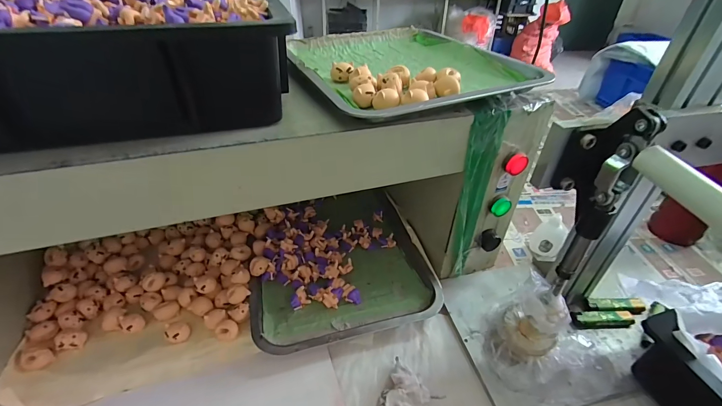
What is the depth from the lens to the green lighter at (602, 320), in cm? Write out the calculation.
Edge pixels: (572, 320), (634, 320)
Real size across the line of sight ≈ 8.6 cm
Size in the image = 634 - 572 = 62 px
Focal length ≈ 330 px
Distance from the camera = focal length × real size / size in the image = 330 × 8.6 / 62 = 45.8 cm
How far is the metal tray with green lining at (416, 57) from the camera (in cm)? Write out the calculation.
Edge pixels: (287, 44), (553, 79)
Real size across the line of sight ≈ 35.7 cm
Size in the image = √((553 - 287)² + (79 - 44)²) = 268 px
Distance from the camera = focal length × real size / size in the image = 330 × 35.7 / 268 = 44.0 cm
